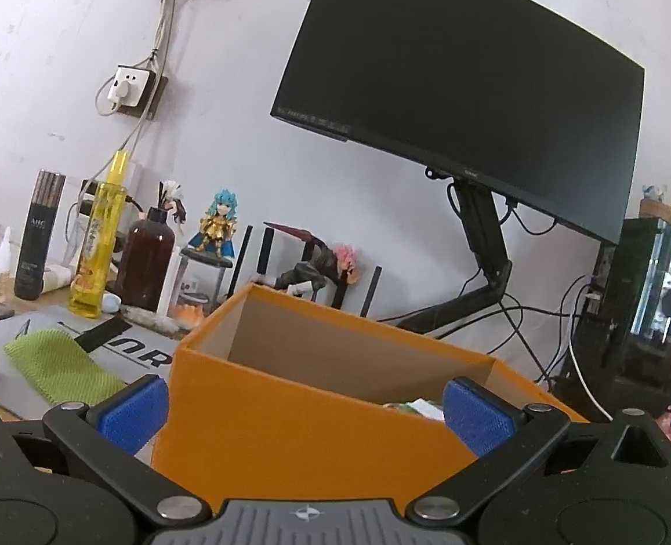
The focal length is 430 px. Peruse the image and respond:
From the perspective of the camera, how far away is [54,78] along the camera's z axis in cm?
79.3

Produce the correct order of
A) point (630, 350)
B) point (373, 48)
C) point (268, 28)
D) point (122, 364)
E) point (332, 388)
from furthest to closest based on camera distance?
1. point (268, 28)
2. point (630, 350)
3. point (373, 48)
4. point (332, 388)
5. point (122, 364)

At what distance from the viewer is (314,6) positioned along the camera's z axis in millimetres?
547

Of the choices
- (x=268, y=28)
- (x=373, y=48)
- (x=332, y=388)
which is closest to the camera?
(x=332, y=388)

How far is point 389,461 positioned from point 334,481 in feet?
0.095

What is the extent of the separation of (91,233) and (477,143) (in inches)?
20.75

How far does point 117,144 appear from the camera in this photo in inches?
31.97

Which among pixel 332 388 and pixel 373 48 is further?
pixel 373 48

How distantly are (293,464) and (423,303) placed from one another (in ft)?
2.237

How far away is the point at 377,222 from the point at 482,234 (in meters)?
0.206

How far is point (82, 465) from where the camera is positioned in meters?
0.067

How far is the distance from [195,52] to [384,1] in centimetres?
45.0

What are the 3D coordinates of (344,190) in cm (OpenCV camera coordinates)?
(1.8, -15.8, 82.8)

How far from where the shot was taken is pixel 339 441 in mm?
195

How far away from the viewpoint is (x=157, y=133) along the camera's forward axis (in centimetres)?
81.4

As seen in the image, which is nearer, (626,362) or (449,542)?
(449,542)

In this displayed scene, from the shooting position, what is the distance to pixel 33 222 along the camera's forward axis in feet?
1.440

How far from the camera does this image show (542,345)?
85.2 cm

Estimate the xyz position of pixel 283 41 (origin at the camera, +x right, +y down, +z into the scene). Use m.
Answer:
(-0.102, -0.477, 0.800)

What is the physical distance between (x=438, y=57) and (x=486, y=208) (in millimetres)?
282

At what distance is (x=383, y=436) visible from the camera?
0.196 m

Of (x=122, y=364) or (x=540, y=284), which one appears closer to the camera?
(x=122, y=364)

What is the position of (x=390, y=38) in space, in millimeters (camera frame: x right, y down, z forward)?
(82, -336, 557)
